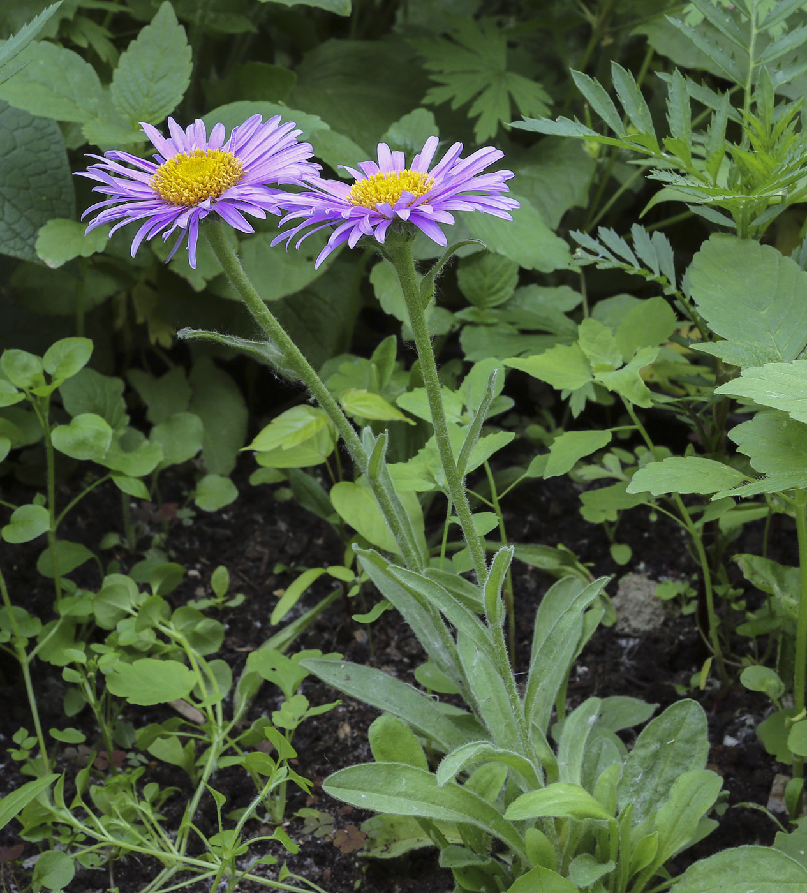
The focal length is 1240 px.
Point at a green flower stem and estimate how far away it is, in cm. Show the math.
Location: (435, 395)
Opposite edges: (392, 235), (480, 583)
Size in pixels = √((480 - 392)² + (583 - 235)²) = 359 px
Actual size ≈ 6.8 cm
Distance = focal length · actual size / size in pixels = 1240 · 6.8 / 359 = 23.5 cm
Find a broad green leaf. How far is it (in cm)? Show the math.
Location: (418, 798)
Opposite edges: (331, 775), (518, 834)
Size in pixels = √((518 - 331)² + (834 - 775)²) = 196 px
Actual size ≈ 4.0 cm
Distance = focal length · actual size / size in pixels = 1240 · 4.0 / 196 = 25.3 cm
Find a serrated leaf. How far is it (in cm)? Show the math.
Location: (684, 476)
Opposite edges: (630, 481), (744, 474)
Size in pixels = √((744 - 630)² + (481 - 474)²) = 114 px
Actual size ≈ 2.3 cm
Distance = focal length · actual size / size in pixels = 1240 · 2.3 / 114 = 25.0 cm
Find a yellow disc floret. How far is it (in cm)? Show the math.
Location: (196, 176)
Opposite edges: (151, 187), (243, 164)
Size in pixels = √((243 - 151)² + (187 - 164)²) = 95 px
Actual size ≈ 1.8 cm
Distance = focal length · actual size / size in pixels = 1240 · 1.8 / 95 = 23.5 cm
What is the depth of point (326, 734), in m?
0.32
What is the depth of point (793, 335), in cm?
26.3
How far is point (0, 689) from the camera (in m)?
0.33
